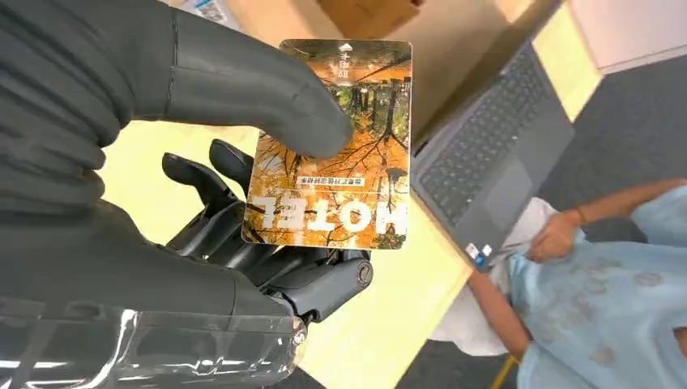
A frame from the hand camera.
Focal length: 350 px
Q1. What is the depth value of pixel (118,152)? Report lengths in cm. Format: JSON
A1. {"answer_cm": 36.7}

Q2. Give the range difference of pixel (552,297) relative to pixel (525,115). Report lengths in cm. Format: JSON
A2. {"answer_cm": 18.7}

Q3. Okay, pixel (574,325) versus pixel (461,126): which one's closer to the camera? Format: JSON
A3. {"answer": "pixel (461,126)"}

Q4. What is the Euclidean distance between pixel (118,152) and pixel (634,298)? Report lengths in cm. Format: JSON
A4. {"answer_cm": 91.5}

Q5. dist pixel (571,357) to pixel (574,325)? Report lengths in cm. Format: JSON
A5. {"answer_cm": 6.7}

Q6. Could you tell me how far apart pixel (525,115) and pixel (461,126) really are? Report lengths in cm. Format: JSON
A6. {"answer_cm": 16.5}

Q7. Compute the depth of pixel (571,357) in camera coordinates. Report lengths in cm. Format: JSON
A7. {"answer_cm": 73.2}

